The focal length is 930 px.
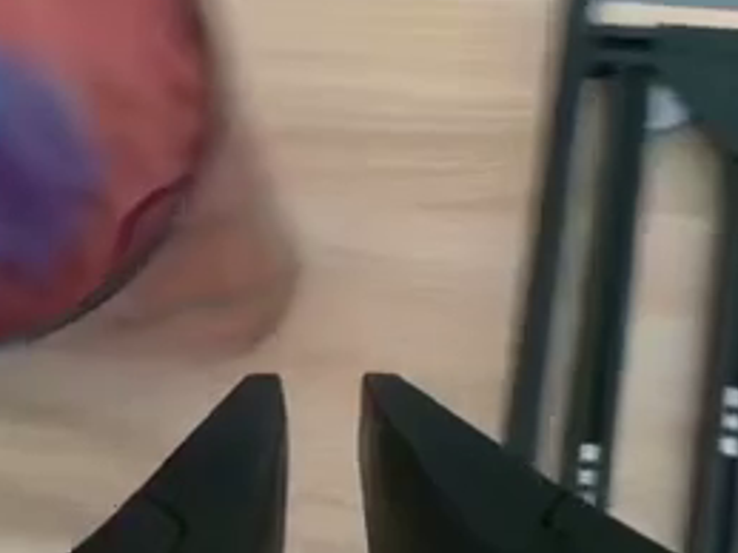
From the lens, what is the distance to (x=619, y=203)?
44.1 centimetres

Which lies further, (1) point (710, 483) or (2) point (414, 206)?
(1) point (710, 483)

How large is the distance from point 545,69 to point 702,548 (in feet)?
0.73

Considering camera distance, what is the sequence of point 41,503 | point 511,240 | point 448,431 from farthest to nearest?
point 41,503 → point 511,240 → point 448,431

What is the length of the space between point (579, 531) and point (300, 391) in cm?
23.5

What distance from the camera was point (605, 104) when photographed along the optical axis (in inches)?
17.69

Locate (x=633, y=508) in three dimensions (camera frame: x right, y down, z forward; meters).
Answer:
(0.113, 0.101, 0.425)

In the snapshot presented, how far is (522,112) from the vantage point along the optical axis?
311 millimetres

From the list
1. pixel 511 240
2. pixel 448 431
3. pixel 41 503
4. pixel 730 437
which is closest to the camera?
pixel 448 431

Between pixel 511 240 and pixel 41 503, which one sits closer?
pixel 511 240

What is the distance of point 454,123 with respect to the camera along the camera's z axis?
1.026ft

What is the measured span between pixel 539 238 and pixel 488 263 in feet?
0.10

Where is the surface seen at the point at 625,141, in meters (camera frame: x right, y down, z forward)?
(0.116, -0.063, 0.444)

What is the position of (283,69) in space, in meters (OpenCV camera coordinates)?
(-0.031, -0.072, 0.323)

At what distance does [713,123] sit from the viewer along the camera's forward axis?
0.43m

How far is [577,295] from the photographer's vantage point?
1.451 ft

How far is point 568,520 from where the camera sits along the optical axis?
74mm

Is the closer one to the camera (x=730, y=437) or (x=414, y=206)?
(x=414, y=206)

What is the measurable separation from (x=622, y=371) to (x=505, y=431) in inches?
6.90

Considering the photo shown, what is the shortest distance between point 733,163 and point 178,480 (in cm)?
40.6

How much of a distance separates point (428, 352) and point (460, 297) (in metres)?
0.02

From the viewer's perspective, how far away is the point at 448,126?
0.31m

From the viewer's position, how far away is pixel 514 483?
8.0cm
